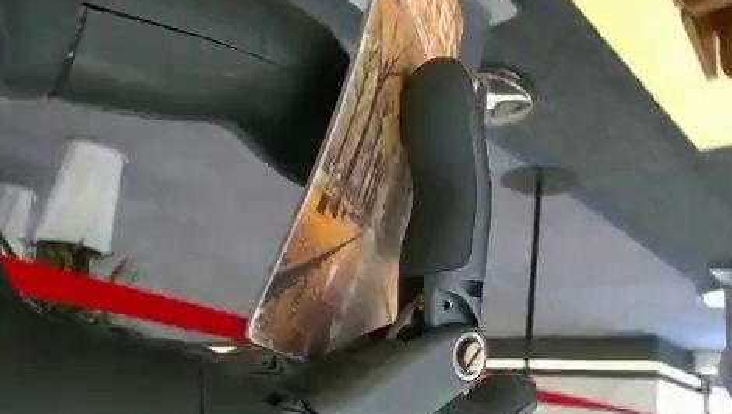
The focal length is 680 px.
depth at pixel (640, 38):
18.2 in
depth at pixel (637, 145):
89.8 in
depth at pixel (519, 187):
107.5 in
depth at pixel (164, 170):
119.5 in
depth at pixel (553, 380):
220.6 in
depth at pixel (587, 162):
96.9 in
